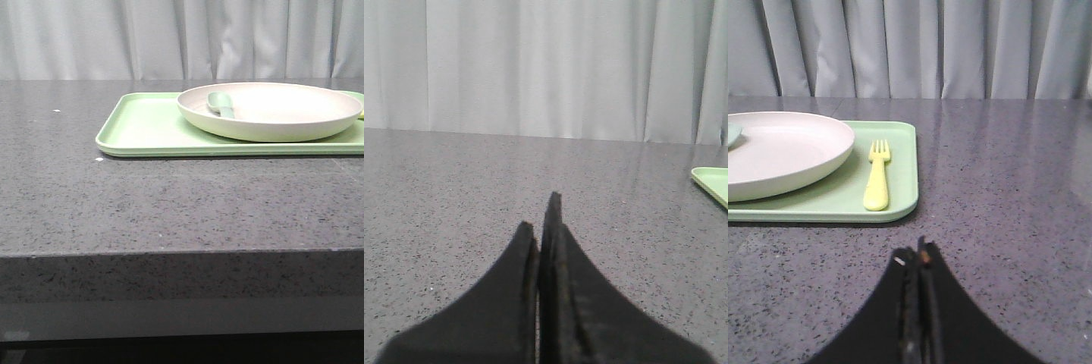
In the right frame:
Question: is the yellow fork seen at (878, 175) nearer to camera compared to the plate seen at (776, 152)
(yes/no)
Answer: Yes.

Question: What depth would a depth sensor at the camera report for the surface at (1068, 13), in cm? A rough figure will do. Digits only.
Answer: 67

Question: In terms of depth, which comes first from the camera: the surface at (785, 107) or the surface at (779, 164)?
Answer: surface at (779, 164)

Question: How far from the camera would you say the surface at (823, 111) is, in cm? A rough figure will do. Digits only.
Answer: 64

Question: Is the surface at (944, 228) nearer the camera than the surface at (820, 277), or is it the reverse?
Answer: surface at (820, 277)

